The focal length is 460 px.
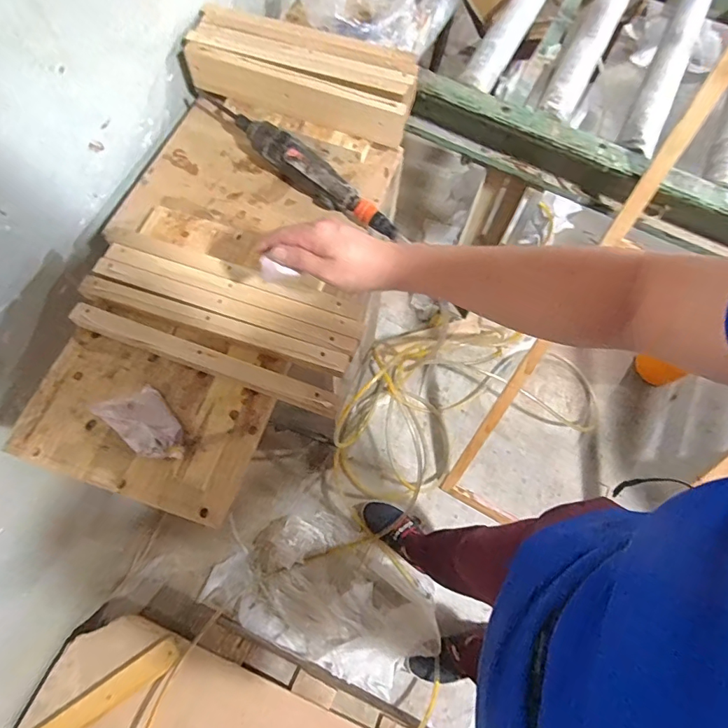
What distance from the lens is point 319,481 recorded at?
1.250m

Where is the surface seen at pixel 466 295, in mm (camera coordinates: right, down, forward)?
(91, -61, 409)

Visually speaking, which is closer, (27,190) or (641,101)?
(27,190)

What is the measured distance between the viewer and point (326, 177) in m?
0.582

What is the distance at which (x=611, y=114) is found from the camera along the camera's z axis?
173.1 centimetres

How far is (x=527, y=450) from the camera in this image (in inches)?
52.03

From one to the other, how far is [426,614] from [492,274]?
3.261 feet

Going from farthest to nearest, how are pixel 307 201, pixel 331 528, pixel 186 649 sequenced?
pixel 331 528
pixel 186 649
pixel 307 201

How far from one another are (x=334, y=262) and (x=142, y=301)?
24.0 cm

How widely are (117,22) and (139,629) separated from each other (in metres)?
1.080

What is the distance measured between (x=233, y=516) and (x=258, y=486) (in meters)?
0.099

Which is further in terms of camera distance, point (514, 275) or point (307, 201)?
point (307, 201)

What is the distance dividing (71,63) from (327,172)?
0.298m

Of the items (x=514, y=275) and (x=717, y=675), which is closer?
(x=717, y=675)

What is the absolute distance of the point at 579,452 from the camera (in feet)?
4.345

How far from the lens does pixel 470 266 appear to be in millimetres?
388

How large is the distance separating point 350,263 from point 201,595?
41.61 inches

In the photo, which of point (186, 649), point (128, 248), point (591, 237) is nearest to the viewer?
point (128, 248)

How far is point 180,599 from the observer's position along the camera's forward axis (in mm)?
1127

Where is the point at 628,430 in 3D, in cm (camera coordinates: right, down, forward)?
(77.0, 19.2, 133.5)

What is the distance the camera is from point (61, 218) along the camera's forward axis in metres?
0.572

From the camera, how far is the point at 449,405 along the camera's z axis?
1.341 m

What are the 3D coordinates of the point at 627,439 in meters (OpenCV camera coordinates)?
(0.768, 0.221, 1.338)
